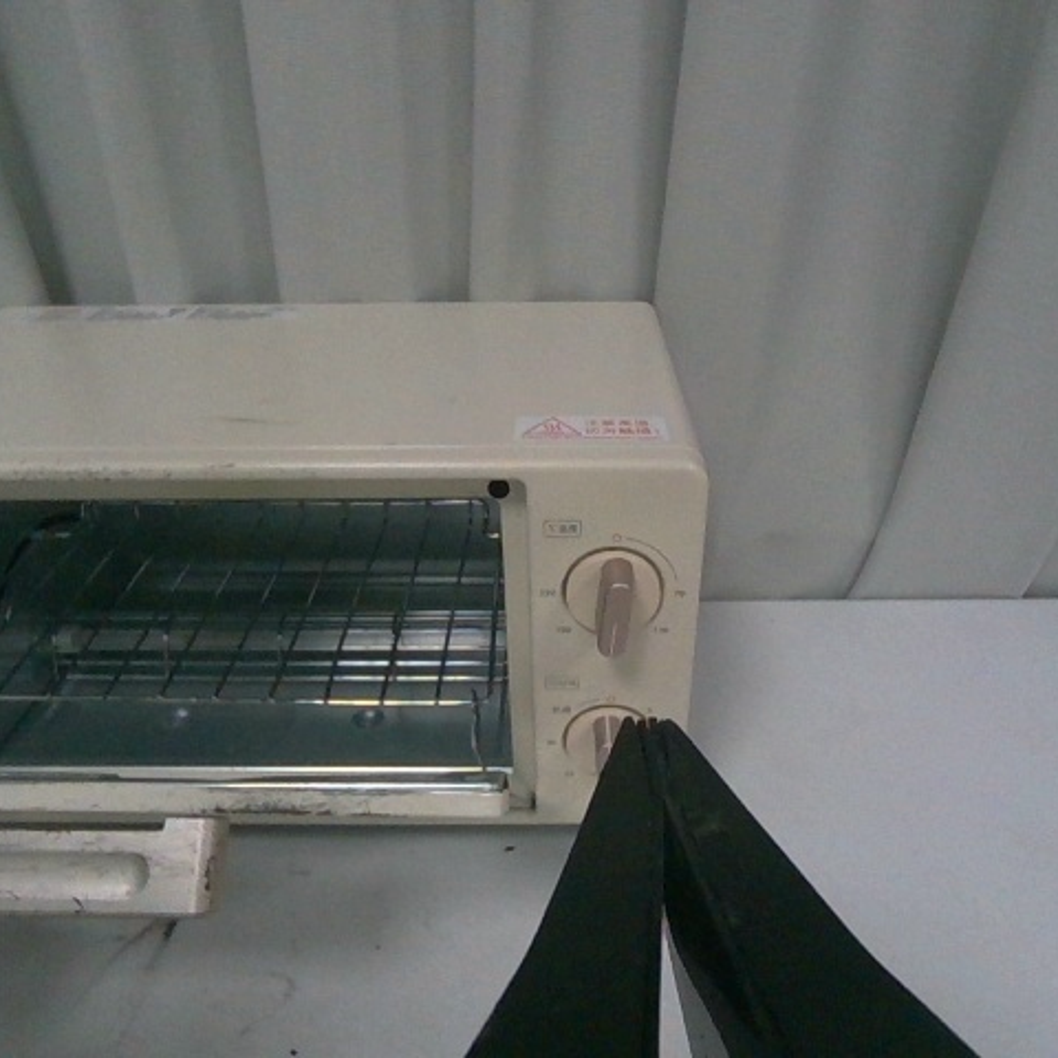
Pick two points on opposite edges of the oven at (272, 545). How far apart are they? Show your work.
Real size ~ 25.4 cm
Opposite edges: (272, 307), (272, 821)
Size in the image = 821 - 307 = 514 px
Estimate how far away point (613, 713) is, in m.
0.354
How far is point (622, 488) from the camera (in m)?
0.303
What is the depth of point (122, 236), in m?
0.453
